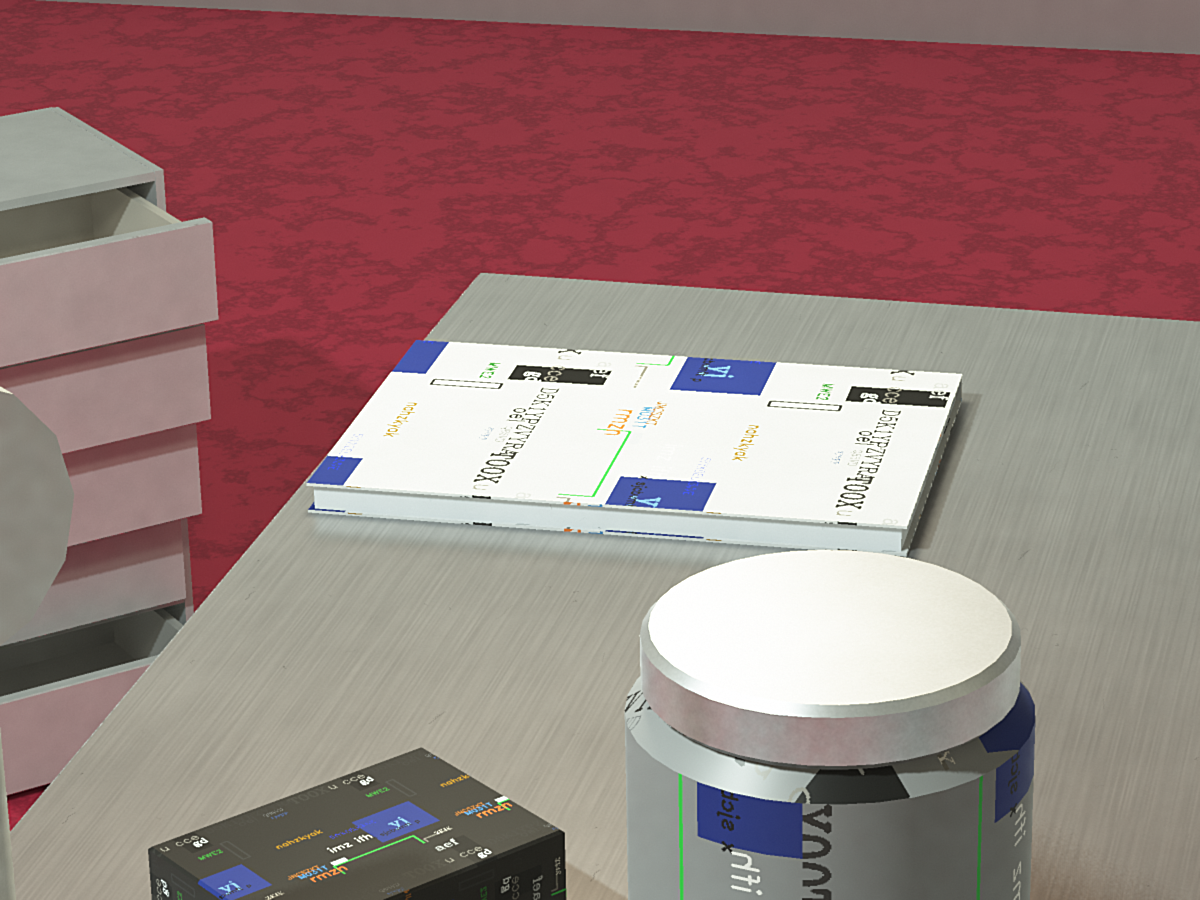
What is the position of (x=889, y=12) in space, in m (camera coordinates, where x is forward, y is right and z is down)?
(4.707, 0.381, -0.576)

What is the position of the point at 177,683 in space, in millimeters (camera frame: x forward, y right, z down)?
(1082, -128, 71)

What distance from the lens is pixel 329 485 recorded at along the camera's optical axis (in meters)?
1.20

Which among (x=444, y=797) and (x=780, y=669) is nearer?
(x=780, y=669)

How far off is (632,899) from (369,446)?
46.4 centimetres

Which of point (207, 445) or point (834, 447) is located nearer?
point (834, 447)

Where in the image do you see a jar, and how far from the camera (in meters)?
(829, 736), 0.730 meters

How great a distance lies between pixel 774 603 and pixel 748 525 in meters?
0.39

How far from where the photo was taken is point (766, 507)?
1171 millimetres

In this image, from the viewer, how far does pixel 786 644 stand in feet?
2.48

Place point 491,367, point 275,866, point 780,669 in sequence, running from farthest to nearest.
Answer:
1. point 491,367
2. point 275,866
3. point 780,669

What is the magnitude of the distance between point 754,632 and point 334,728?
1.031 feet

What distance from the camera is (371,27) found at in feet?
15.83

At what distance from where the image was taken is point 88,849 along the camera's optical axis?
0.99 m

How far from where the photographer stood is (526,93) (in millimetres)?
4527

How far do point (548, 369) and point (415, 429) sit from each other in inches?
2.82

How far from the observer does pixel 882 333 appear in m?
1.35

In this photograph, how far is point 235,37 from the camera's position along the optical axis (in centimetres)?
479.3
